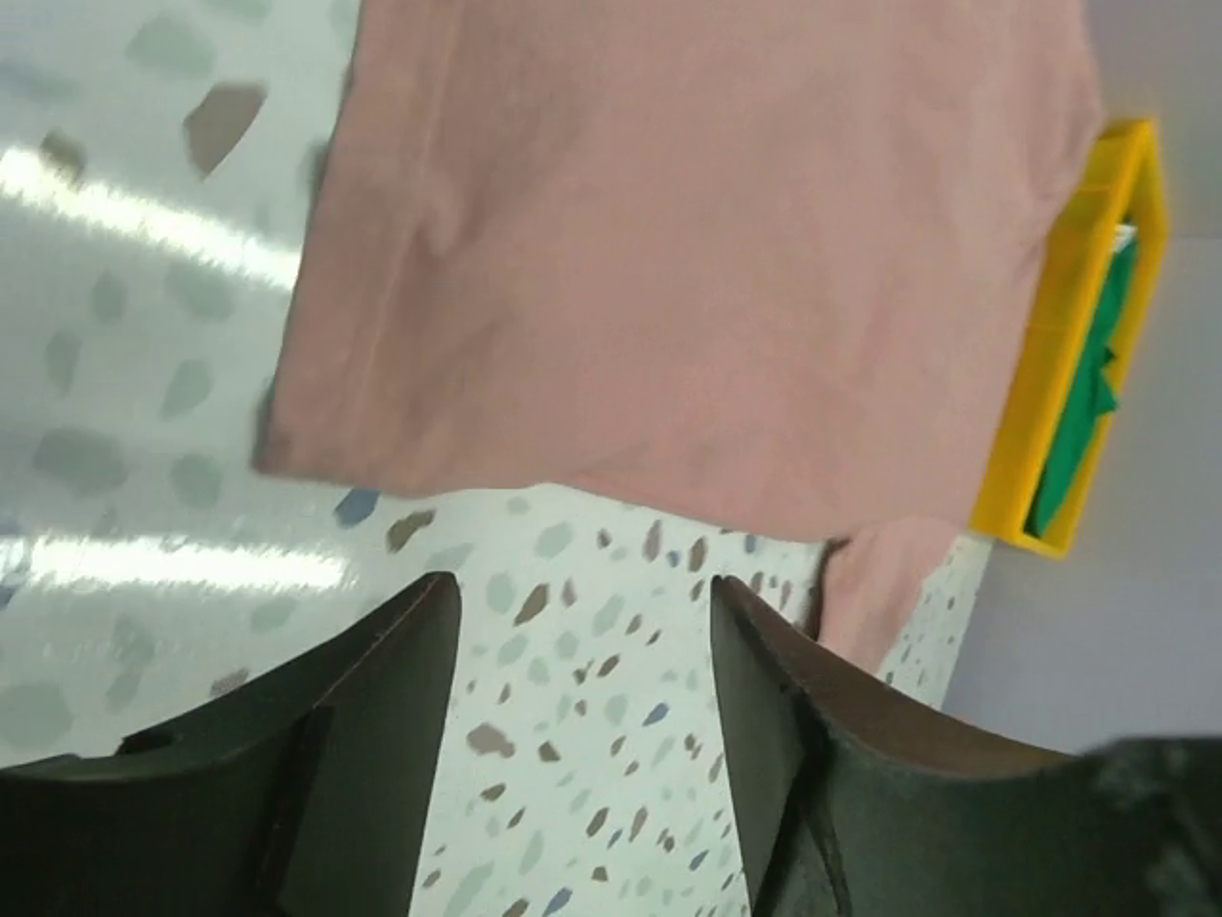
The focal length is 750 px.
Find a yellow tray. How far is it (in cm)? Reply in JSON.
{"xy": [1121, 186], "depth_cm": 61.4}
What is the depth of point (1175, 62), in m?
0.538
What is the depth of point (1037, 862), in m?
0.042
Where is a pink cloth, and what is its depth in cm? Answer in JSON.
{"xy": [680, 256], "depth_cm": 32.1}
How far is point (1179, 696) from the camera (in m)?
0.738
